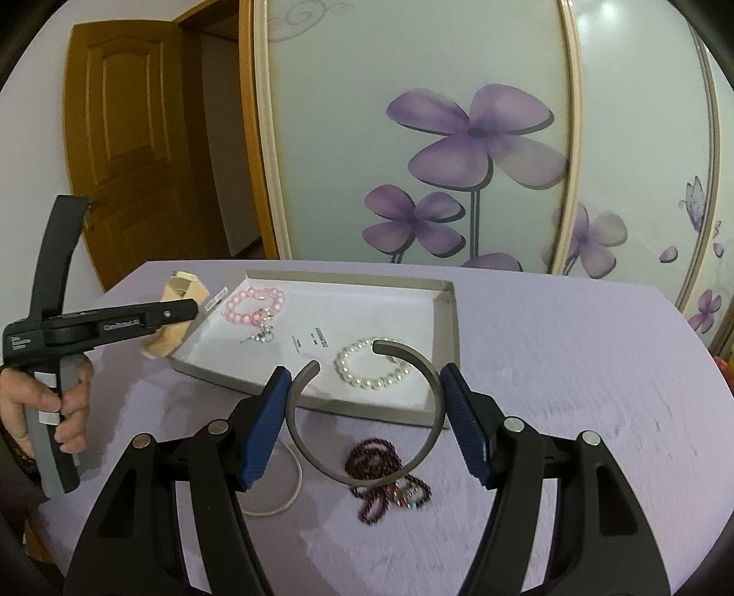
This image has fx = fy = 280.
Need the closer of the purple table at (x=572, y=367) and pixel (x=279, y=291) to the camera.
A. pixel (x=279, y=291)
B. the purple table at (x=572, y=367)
B.
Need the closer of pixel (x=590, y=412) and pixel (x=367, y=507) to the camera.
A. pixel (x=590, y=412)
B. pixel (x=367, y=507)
B.
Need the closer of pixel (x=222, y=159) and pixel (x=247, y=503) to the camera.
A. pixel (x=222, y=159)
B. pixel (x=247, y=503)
B.
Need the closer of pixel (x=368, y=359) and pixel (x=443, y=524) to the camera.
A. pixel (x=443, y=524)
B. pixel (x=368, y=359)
A.
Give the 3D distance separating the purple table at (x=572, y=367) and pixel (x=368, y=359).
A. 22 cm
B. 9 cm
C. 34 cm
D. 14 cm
A.
